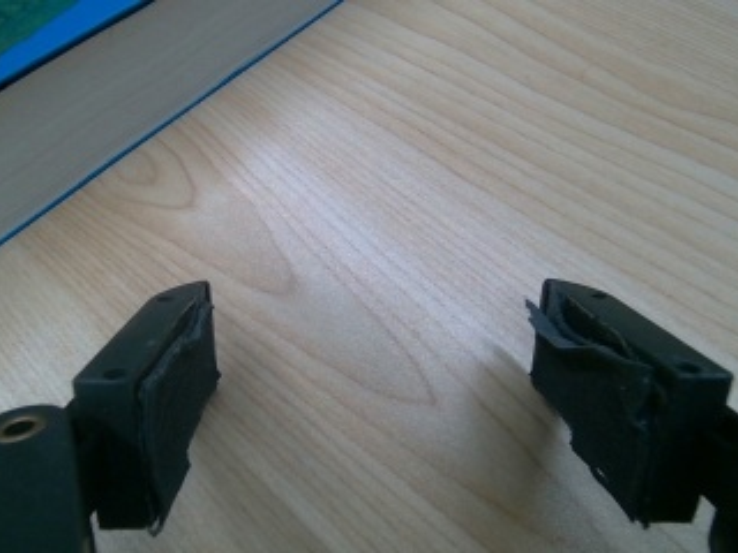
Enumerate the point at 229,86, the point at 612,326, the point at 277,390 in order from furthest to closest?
the point at 229,86 → the point at 277,390 → the point at 612,326

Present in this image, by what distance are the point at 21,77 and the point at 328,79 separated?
83 millimetres

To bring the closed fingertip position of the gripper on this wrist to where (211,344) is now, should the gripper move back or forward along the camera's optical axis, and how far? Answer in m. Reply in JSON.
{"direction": "back", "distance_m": 0.029}

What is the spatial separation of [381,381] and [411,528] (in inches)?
1.11

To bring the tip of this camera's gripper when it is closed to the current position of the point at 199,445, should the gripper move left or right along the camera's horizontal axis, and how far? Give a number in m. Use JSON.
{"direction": "left", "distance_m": 0.034}

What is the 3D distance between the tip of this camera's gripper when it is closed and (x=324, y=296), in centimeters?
1.2

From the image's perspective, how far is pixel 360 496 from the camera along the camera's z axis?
0.094 m

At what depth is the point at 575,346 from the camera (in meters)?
0.079

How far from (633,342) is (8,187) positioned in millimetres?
129

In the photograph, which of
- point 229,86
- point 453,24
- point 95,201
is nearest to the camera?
point 95,201

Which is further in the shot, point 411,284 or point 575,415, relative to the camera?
point 411,284

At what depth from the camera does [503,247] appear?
0.414ft

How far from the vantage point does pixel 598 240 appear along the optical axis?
0.424 ft

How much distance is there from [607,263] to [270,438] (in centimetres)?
8.9

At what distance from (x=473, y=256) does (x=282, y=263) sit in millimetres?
46

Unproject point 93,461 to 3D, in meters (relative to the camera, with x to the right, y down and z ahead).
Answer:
(-0.033, 0.022, 0.057)

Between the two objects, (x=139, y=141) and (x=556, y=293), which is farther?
(x=139, y=141)

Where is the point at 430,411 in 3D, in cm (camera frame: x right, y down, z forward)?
(1.2, 2.8, 10.3)

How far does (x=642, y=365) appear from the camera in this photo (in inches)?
2.68

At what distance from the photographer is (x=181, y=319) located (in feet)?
0.245

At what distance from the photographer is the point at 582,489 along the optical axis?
98 mm

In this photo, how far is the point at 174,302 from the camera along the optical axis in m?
0.079

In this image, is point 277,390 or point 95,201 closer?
point 277,390

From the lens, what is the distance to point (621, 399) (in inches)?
2.78

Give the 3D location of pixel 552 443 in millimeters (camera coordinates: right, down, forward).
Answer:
(36, 33, 102)

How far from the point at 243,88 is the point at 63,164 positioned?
57 mm

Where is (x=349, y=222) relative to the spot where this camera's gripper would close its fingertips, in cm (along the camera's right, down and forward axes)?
(-0.6, -2.0, 1.3)
